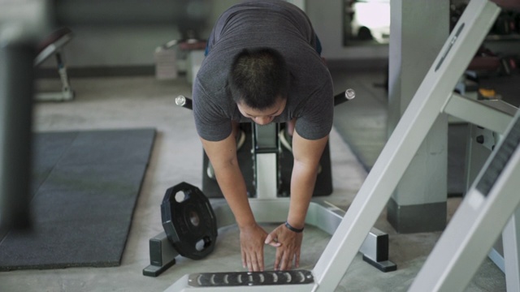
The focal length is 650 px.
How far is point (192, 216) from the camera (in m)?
2.291
